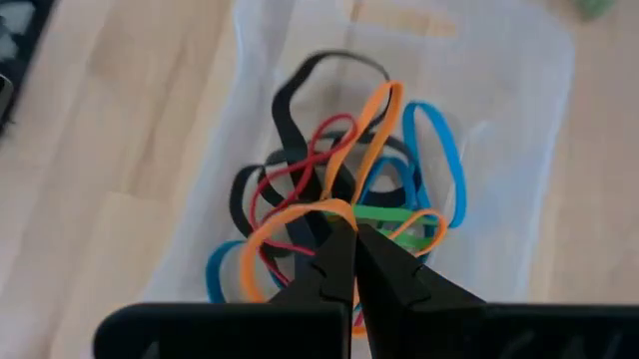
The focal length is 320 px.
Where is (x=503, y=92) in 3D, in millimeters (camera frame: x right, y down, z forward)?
(115, -56, 202)

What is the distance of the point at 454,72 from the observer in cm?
20.7

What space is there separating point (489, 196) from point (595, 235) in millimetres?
60

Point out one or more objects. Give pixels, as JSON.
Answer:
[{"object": "orange rubber band", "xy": [374, 131]}]

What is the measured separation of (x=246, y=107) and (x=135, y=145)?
80 mm

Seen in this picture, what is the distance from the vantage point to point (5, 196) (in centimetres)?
21.9

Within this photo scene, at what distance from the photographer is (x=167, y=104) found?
0.725ft

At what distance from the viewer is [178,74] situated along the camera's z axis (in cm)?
22.4

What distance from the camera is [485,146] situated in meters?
0.197

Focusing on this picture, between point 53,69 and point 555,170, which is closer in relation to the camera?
point 555,170

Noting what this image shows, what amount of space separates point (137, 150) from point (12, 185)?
91mm

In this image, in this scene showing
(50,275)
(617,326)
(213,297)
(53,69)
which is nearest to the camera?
(617,326)

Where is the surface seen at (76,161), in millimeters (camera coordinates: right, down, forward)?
(-167, -15, 219)

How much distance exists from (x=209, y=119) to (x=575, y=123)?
230mm

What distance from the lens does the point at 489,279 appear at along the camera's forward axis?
0.599ft

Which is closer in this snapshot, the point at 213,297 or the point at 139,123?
the point at 213,297

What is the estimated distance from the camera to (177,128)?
0.217m

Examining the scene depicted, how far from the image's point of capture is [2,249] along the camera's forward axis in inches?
8.36
